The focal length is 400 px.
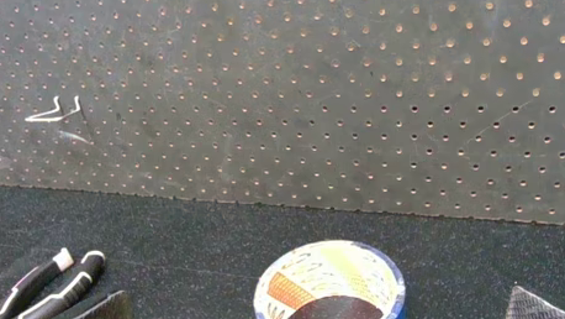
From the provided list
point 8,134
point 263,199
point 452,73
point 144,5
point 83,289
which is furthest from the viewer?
point 8,134

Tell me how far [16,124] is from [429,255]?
50.9cm

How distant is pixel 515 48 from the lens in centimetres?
29.1

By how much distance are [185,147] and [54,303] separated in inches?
7.48

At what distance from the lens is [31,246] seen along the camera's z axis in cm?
43.1

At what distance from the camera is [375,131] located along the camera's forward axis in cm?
36.4

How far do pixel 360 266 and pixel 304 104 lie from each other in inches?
6.53

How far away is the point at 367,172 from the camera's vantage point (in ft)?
1.262

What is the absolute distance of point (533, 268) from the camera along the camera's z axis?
11.81 inches

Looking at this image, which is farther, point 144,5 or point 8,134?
point 8,134

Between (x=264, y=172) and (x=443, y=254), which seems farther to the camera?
(x=264, y=172)

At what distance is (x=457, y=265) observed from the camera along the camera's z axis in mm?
319

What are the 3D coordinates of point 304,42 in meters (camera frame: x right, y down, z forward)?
(0.020, -0.101, 0.351)

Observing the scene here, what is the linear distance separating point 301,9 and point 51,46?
0.924ft

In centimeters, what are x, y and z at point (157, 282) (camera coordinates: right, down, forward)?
(-10.8, 10.7, 35.9)

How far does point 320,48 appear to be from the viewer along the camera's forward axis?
34.8 cm

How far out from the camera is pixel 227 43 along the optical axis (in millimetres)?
377
